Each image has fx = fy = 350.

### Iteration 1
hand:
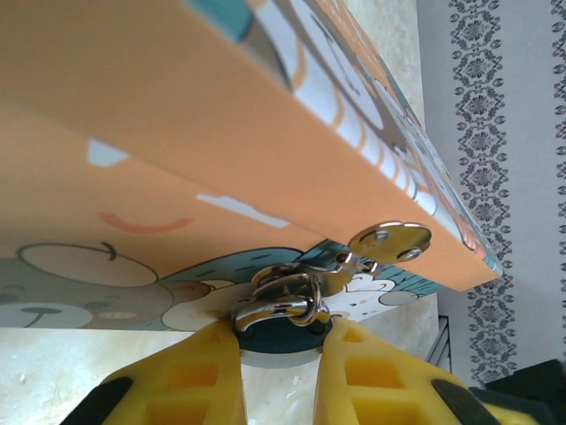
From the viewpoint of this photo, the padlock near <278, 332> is 9 cm away.
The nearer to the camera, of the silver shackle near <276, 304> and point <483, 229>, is the silver shackle near <276, 304>.
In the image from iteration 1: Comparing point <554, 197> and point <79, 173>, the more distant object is point <554, 197>.
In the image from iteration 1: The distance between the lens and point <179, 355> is 7 cm.

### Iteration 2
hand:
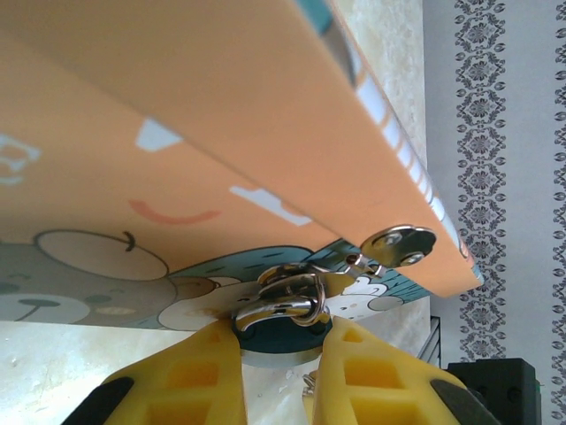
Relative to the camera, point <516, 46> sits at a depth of 53 cm.

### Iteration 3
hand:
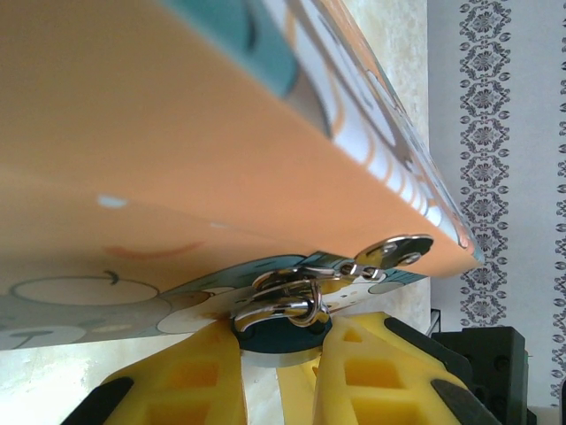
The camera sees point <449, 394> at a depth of 6 cm.
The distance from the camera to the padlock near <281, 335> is 8 cm.

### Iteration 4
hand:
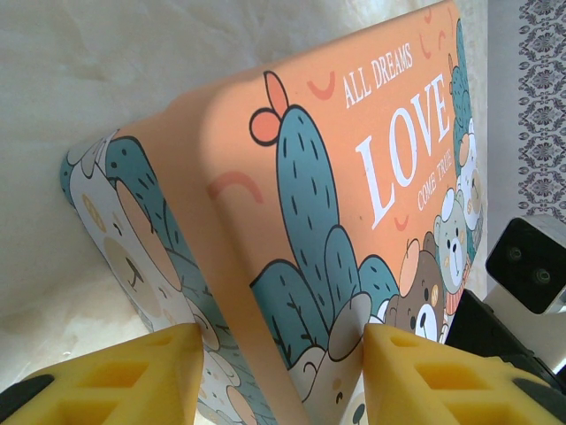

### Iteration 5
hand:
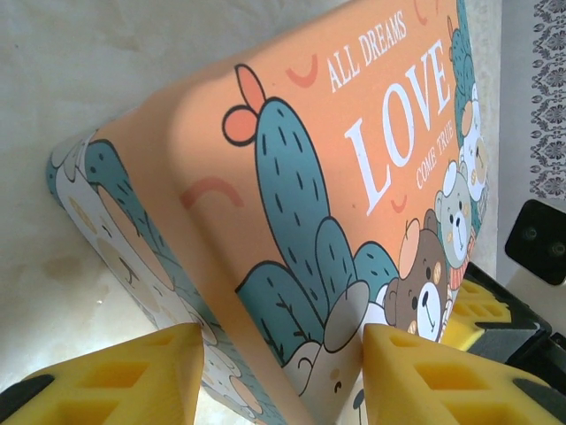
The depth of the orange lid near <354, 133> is 9 cm.
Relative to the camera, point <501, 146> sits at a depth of 62 cm.
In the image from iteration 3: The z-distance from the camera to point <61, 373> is 12 cm.
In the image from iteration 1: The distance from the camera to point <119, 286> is 7 cm.
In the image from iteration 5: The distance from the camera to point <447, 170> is 14 cm.
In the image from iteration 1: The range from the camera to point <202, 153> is 4 cm.
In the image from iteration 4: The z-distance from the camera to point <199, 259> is 7 cm.
